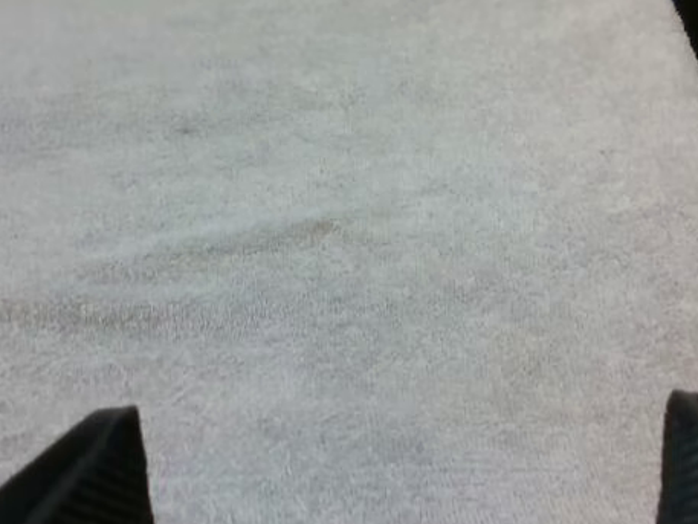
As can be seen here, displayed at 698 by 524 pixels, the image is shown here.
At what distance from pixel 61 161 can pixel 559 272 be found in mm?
290

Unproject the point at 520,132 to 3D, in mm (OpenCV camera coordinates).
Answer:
(94, -71, 511)

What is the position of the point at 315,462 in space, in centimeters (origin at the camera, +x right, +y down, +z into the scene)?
(-1.4, 8.2, 38.1)

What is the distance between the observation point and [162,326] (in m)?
0.441

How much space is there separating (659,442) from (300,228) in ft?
0.669

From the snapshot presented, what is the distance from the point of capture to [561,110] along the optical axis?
0.520 m

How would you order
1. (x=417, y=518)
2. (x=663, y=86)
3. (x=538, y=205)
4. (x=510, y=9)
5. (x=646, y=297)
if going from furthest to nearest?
(x=510, y=9)
(x=663, y=86)
(x=538, y=205)
(x=646, y=297)
(x=417, y=518)

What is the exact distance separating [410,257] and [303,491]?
5.28 inches

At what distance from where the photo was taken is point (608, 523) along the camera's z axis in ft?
1.142

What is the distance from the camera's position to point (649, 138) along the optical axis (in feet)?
1.628

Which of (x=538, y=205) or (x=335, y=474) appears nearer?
(x=335, y=474)

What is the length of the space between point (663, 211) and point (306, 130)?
0.201m

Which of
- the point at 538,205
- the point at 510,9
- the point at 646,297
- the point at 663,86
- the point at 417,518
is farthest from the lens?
the point at 510,9

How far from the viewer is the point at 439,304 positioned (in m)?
0.432

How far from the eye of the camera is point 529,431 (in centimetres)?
37.9

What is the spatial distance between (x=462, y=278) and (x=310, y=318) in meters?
0.074

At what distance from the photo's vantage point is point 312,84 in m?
0.564

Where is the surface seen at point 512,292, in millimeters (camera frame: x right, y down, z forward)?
(76, 14, 432)

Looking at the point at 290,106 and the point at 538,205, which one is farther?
the point at 290,106

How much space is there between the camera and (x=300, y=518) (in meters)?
0.363

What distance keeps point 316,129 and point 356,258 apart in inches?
4.27

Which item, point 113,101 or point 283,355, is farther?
point 113,101

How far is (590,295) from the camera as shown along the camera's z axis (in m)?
0.425
